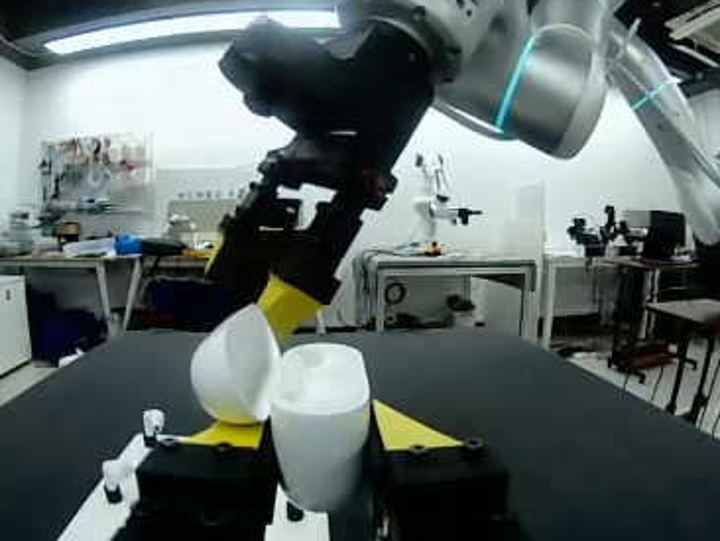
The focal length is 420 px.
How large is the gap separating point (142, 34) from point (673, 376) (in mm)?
4607

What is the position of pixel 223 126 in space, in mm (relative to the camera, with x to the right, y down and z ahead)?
(-1050, -1111, 2955)

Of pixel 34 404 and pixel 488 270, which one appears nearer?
pixel 34 404

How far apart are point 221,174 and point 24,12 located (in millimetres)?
2490

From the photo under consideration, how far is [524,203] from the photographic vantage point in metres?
2.92

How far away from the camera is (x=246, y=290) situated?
266mm

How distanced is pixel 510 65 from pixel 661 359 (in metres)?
3.21

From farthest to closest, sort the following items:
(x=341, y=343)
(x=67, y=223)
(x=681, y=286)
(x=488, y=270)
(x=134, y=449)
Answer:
1. (x=681, y=286)
2. (x=67, y=223)
3. (x=488, y=270)
4. (x=341, y=343)
5. (x=134, y=449)

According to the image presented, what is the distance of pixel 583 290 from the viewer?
3.34 meters

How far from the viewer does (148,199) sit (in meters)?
2.91

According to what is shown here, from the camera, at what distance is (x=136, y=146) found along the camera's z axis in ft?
9.39

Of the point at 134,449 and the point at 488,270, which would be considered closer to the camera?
the point at 134,449

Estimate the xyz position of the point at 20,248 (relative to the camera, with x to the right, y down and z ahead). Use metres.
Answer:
(-2.575, -0.130, 2.387)

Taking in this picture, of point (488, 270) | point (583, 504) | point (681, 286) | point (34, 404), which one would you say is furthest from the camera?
point (681, 286)

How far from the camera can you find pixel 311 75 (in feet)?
0.62

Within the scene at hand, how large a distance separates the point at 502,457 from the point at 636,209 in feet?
13.29

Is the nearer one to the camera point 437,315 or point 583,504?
point 583,504

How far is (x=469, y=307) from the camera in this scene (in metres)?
3.10

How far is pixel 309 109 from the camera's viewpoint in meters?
0.20

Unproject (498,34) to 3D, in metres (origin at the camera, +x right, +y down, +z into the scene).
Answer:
(0.107, -0.174, 0.262)

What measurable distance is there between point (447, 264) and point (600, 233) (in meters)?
1.41

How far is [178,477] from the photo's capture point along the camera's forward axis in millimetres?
70

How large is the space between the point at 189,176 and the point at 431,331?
2.76 m
